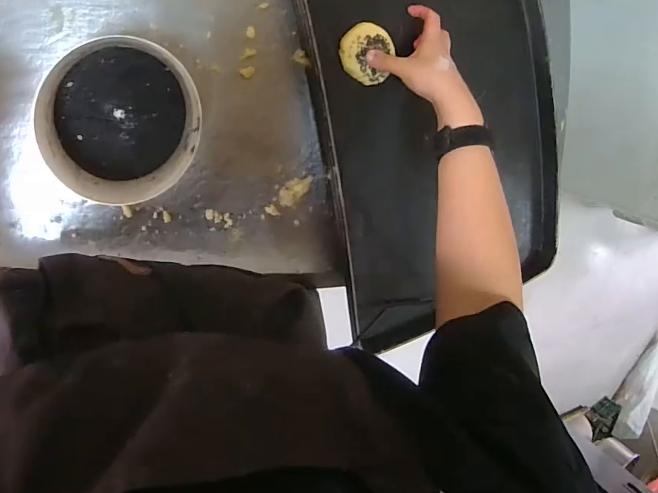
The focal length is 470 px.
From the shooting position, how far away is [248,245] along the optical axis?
55.2cm

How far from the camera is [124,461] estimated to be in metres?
0.176

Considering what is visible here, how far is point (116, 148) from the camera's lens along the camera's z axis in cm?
43.0

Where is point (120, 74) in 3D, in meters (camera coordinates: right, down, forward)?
(-0.210, -0.175, 0.418)

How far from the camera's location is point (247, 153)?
1.713ft

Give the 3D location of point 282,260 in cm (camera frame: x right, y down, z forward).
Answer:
(-5.7, 1.7, 57.6)

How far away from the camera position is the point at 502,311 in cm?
38.2

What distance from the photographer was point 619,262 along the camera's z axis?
2.337m

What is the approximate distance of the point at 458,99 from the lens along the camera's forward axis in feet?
1.515

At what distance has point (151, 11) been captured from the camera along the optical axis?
41.8 cm

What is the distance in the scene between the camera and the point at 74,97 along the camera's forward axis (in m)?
0.403

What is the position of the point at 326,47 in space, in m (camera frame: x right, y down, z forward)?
(0.004, -0.226, 0.505)
